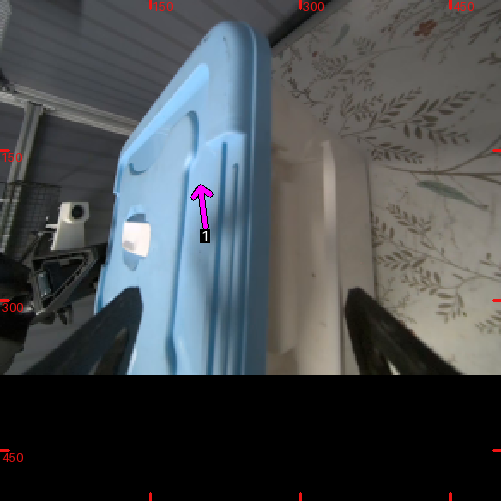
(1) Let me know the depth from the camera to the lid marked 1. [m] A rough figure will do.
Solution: Roughly 0.11 metres from the viewpoint.
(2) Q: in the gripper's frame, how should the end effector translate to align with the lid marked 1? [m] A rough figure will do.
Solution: Move the gripper 0.02 metres to the left and 0.03 metres up.
